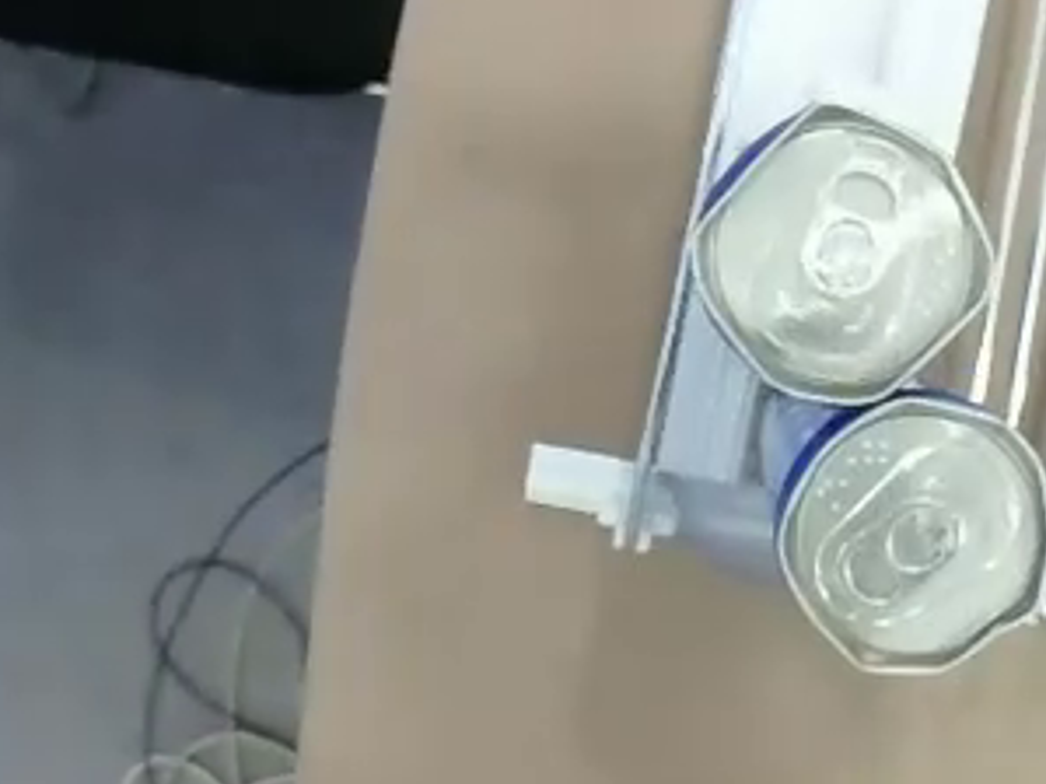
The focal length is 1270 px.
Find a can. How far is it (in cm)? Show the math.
Location: (837, 246)
Edge pixels: (743, 349), (939, 153)
Apparent size = √((939 - 743)² + (349 - 153)²) = 277 px
Real size ≈ 4.9 cm
Distance from the camera = focal length × real size / apparent size = 1270 × 4.9 / 277 = 22.5 cm
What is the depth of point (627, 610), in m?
0.38
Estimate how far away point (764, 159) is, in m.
0.21
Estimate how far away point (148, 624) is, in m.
1.32
